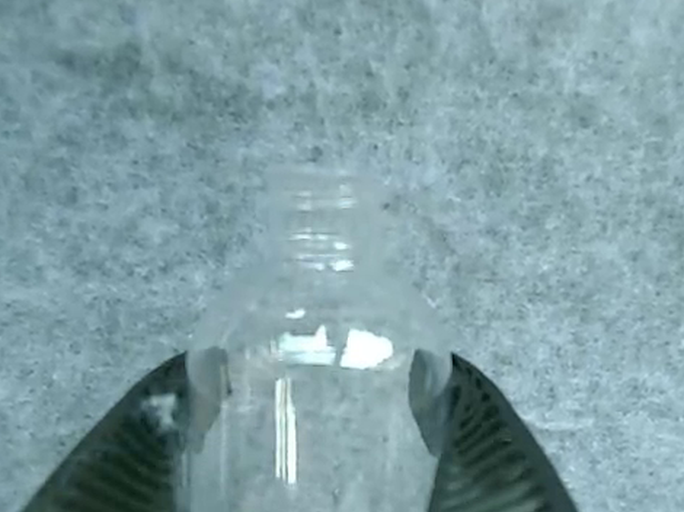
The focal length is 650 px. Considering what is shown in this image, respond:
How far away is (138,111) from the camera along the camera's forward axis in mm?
139

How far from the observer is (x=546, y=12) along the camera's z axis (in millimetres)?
148

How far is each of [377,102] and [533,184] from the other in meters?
0.042

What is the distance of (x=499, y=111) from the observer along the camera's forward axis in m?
0.150

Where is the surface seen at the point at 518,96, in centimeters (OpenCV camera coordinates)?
(4.0, -3.6, 15.0)

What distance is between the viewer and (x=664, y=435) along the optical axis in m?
0.170

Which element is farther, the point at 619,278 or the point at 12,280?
the point at 619,278

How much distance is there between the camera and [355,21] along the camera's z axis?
0.143 meters

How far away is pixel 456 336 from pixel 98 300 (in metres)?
0.083

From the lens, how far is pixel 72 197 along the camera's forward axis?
14.0cm

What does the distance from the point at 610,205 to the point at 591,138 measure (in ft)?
0.055

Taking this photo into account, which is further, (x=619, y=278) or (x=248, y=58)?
(x=619, y=278)

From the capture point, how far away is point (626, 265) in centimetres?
16.1

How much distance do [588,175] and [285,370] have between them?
84mm

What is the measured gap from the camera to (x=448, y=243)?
0.503 ft

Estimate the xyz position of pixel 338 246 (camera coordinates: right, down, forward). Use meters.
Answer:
(-0.001, -0.002, 0.149)

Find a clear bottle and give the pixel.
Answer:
(303, 377)
